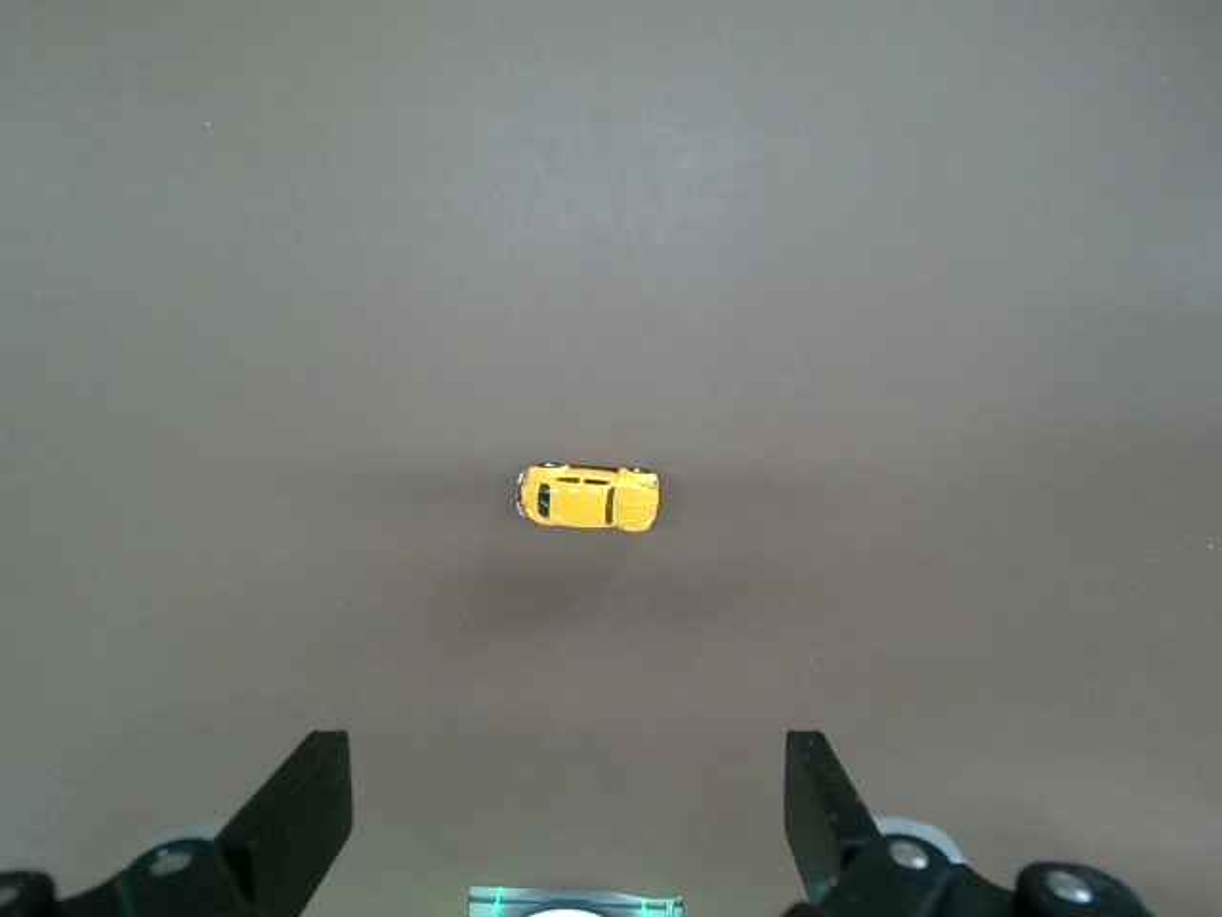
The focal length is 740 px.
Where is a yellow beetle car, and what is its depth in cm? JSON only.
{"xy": [558, 495], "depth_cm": 55.5}
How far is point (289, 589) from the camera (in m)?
0.60
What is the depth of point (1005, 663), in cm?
62.5
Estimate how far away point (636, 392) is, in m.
0.57
